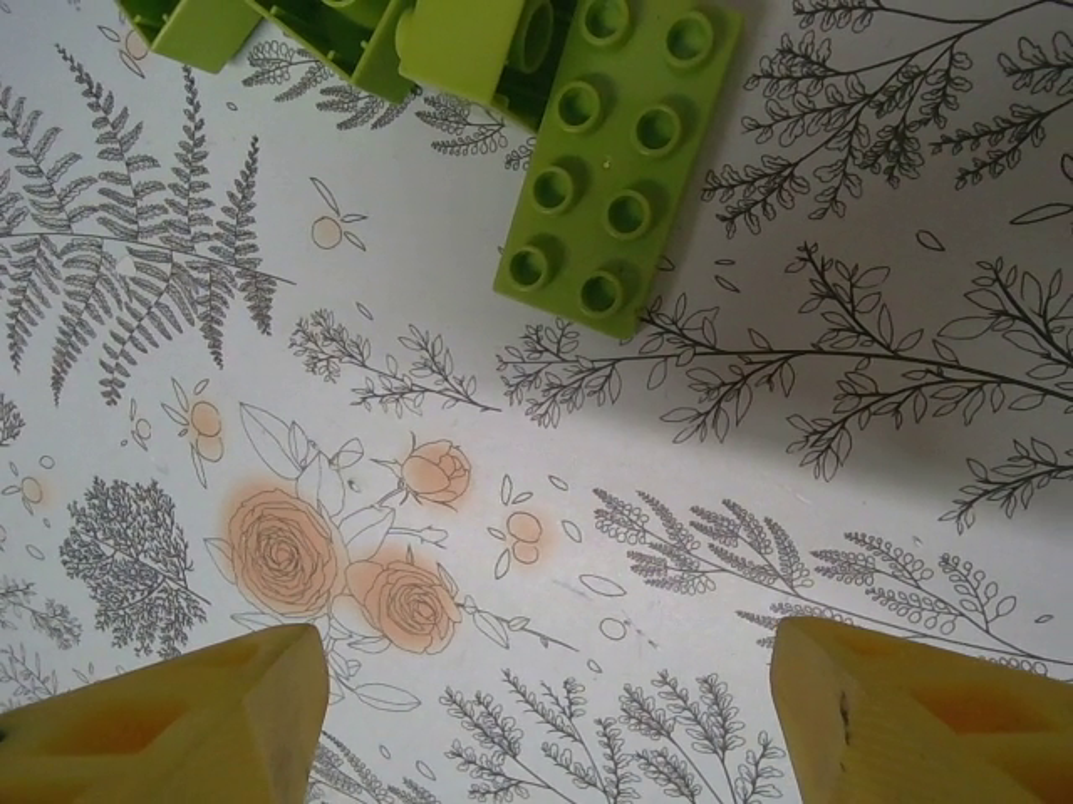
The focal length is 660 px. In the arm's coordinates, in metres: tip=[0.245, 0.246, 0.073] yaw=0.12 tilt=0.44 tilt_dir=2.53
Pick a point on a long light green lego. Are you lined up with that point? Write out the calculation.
Long light green lego: at (198, 34)
Spot straight below the gripper: (633, 517)
Error right in the image: about -0.094 m
Error up in the image: about 0.109 m
Image right, in the arm's axes = (cos(yaw), sin(yaw)) = (cos(0.12), sin(0.12)) = (0.993, 0.120)
Image up, in the arm's axes = (-sin(yaw), cos(yaw)) = (-0.120, 0.993)
Move = error right * image right + error up * image up = -0.094 * (0.993, 0.120) + 0.109 * (-0.120, 0.993) = (-0.106, 0.097) m
Target = tip + move = (0.245, 0.246) + (-0.106, 0.097) = (0.139, 0.343) m
Length of the move = sqrt((-0.106)^2 + 0.097^2) = 0.144 m
Lined up (within 0.02 m)? 0.144 >= 0.02, so no
